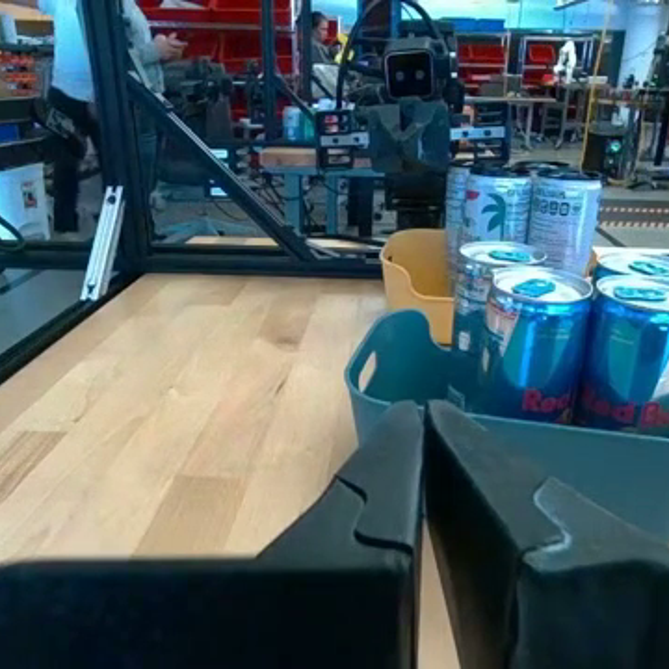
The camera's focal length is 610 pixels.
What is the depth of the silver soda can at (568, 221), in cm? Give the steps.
Physical size: about 5.7 cm
Endpoints: (529, 216), (596, 225)
Apparent size = sqrt((596 - 529)^2 + (225 - 216)^2) = 68 px
Depth = focal length * physical size / apparent size = 610 * 5.7 / 68 = 51.1 cm
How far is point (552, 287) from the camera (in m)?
0.298
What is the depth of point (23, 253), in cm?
82.5
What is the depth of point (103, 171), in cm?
72.4
